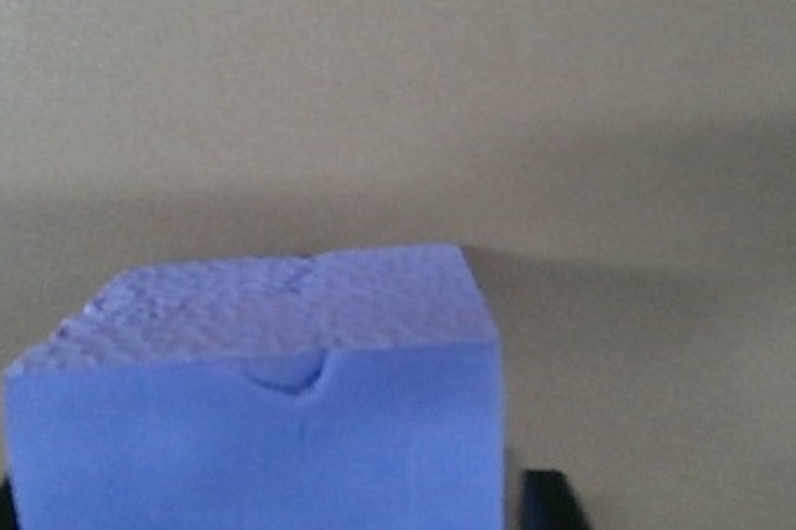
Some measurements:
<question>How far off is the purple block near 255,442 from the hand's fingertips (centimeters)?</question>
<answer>6.7 centimeters</answer>
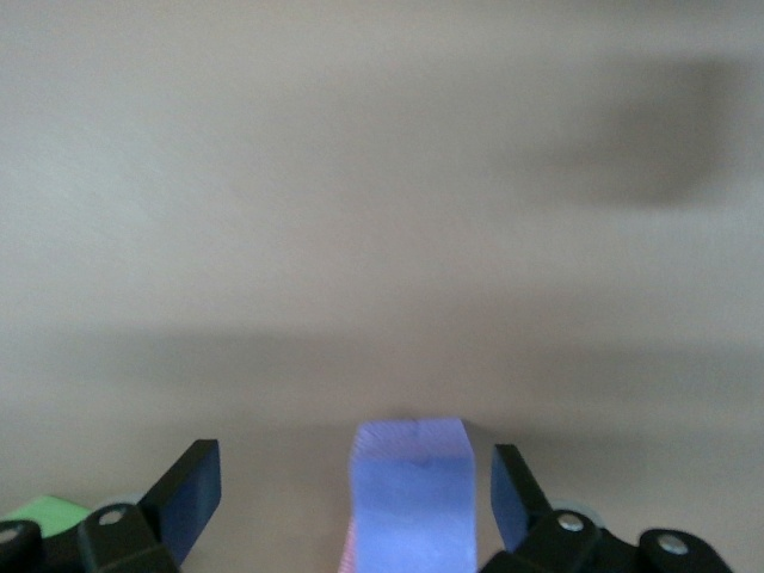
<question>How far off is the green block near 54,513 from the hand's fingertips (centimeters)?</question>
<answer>23.3 centimeters</answer>
